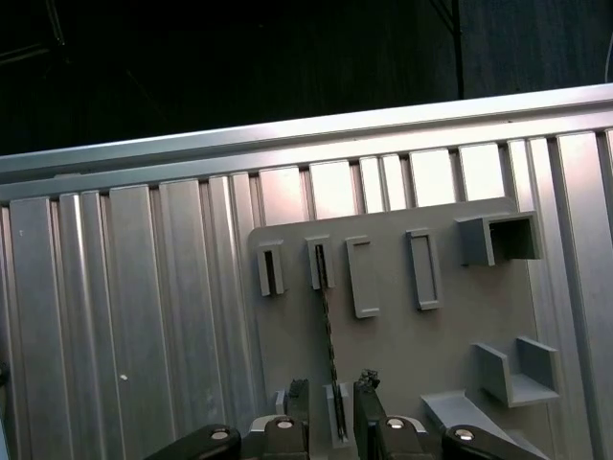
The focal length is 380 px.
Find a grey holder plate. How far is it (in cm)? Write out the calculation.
Pixel: (418, 347)
Endpoints: (262, 359), (533, 325)
Size in the image = sqrt((533 - 262)^2 + (359 - 325)^2) = 273 px
True size ≈ 20.8 cm
Depth = focal length * true size / size in the image = 380 * 20.8 / 273 = 29.0 cm
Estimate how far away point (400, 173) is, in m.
0.300
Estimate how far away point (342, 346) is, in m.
0.286
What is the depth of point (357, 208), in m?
0.298
